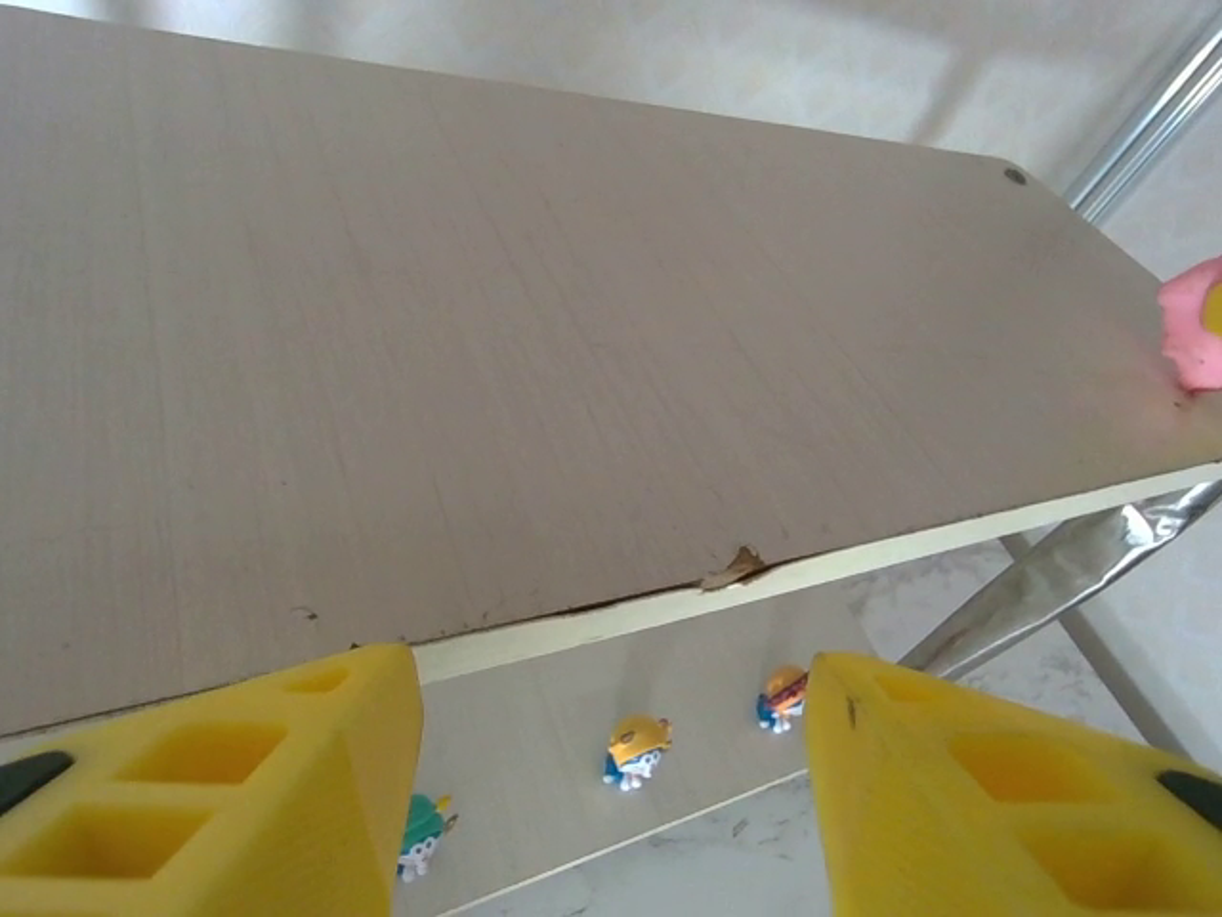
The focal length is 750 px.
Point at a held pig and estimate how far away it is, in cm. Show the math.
Pixel: (1194, 319)
Edges: (1189, 270), (1189, 390)
Size in pixels = 390 - 270 = 120 px
Real size: about 4.3 cm
Depth = focal length * real size / size in pixels = 750 * 4.3 / 120 = 26.9 cm
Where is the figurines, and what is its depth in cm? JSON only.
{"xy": [636, 746], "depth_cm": 37.5}
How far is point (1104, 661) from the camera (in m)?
0.70
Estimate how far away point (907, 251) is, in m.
0.27
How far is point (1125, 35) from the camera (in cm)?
57.6
